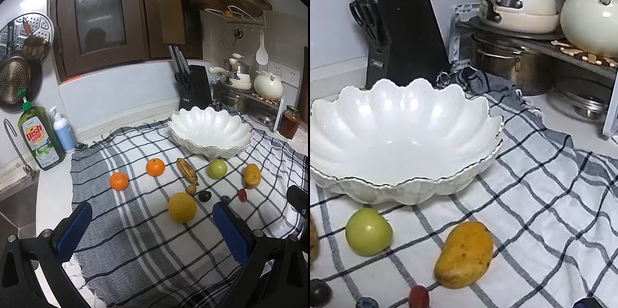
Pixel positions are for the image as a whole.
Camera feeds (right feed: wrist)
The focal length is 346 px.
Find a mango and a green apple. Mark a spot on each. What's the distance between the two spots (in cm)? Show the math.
Mango: at (464, 255), depth ~ 32.2 cm
Green apple: at (369, 231), depth ~ 33.7 cm
Offset in the image plane ~ 9.5 cm
Depth offset = 33.7 - 32.2 = 1.5 cm
Total distance = sqrt(offset in the image plane**2 + depth offset**2) = sqrt(9.5**2 + 1.5**2) = 9.6 cm
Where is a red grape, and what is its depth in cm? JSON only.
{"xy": [419, 301], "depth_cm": 30.3}
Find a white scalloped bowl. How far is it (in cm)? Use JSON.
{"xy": [397, 146], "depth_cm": 51.9}
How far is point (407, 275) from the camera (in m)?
0.341
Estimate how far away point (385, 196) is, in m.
0.371
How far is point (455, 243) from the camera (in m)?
0.333
